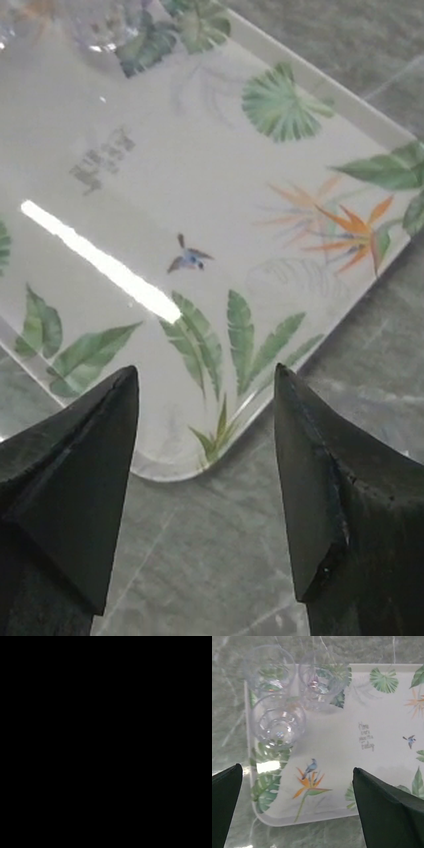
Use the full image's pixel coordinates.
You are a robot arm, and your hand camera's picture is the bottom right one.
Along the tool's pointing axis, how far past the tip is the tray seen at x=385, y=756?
16.1cm

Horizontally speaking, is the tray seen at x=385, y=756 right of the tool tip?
Yes

